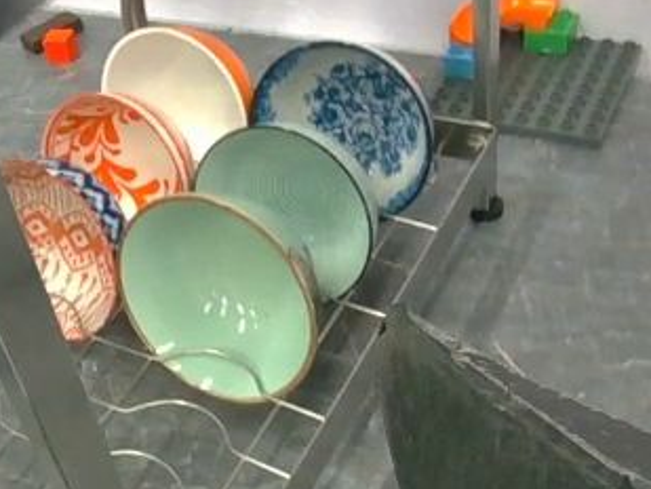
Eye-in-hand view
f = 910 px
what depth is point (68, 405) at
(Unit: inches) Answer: Around 9.9 in
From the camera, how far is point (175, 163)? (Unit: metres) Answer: Around 0.541 m
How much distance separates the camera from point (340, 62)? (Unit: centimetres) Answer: Around 57.6 cm
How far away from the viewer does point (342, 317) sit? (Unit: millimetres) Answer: Around 581 mm
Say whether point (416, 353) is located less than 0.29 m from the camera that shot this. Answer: Yes
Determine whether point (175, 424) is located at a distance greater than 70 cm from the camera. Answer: No
